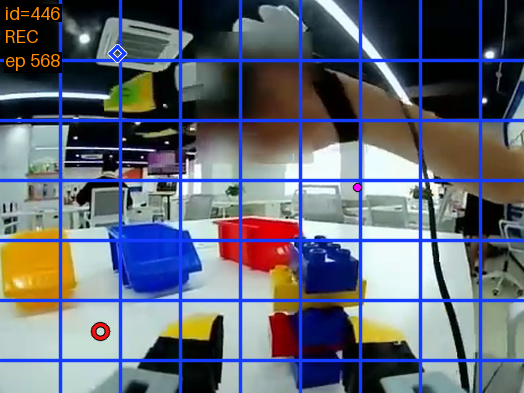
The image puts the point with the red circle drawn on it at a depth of 17.2 cm.
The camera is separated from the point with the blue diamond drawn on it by 191.1 cm.
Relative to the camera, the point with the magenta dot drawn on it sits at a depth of 477.0 cm.
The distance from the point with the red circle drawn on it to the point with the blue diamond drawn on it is 283.8 cm.
